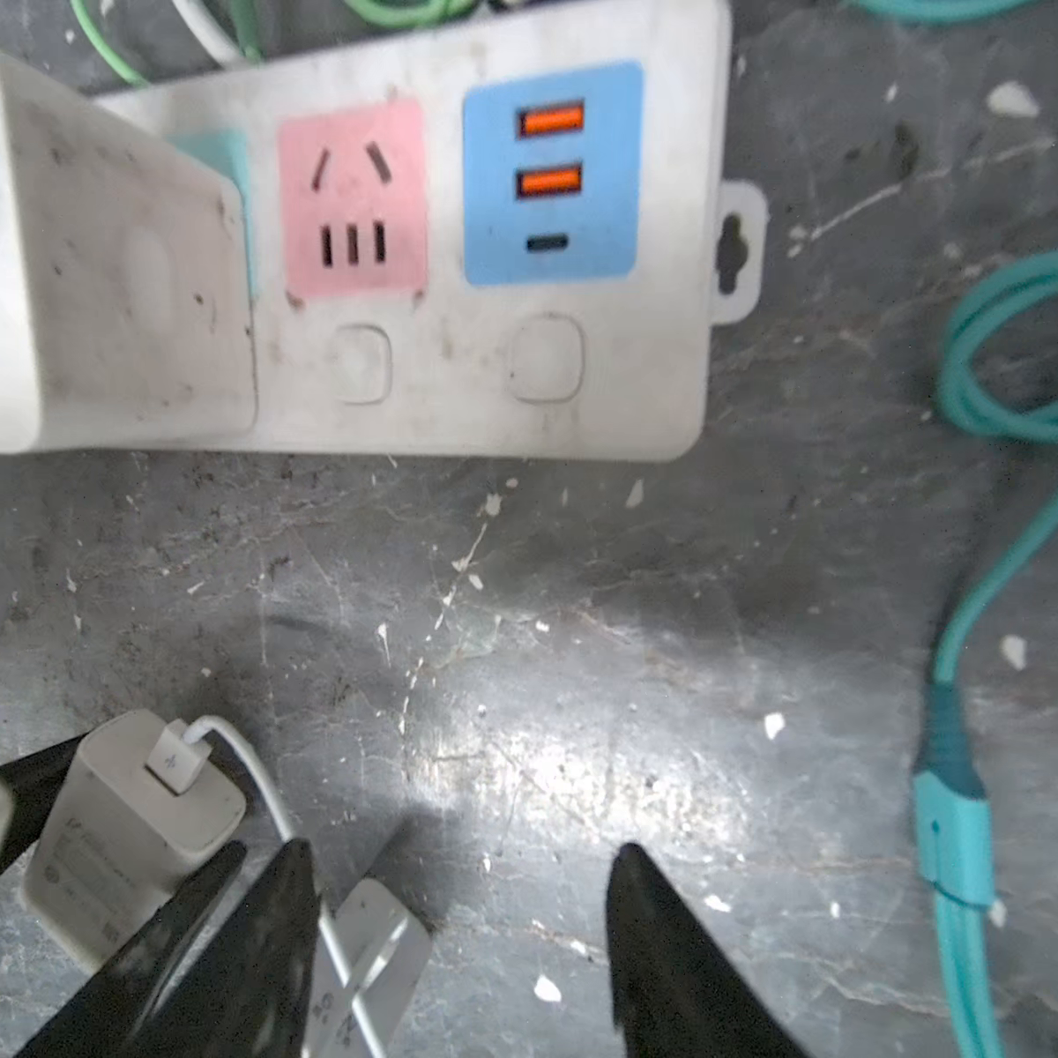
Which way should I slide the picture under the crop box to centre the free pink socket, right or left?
right
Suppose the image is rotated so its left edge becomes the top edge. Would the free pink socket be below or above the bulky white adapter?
below
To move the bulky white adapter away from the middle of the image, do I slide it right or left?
left
